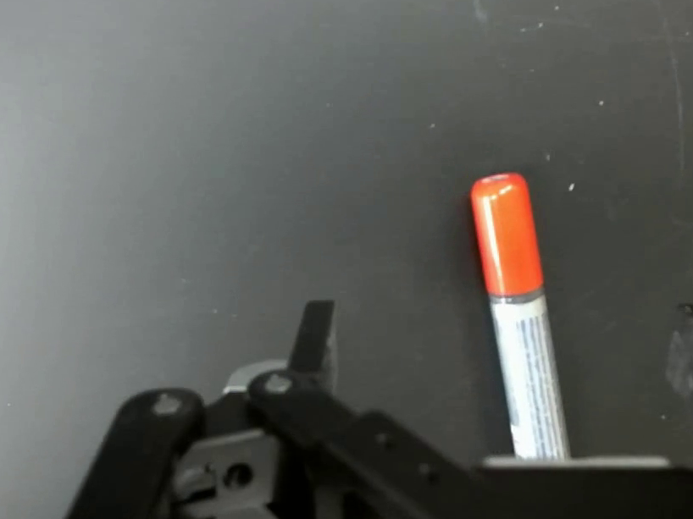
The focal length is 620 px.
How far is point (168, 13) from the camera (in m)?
0.183
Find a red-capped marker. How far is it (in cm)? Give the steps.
Pixel: (498, 194)
Edge pixels: (494, 322), (546, 314)
Size in pixels = sqrt((546 - 494)^2 + (322 - 314)^2) = 53 px
Real size ≈ 1.7 cm
Distance = focal length * real size / size in pixels = 620 * 1.7 / 53 = 19.9 cm
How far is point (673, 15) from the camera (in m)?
0.199
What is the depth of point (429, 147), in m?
0.200
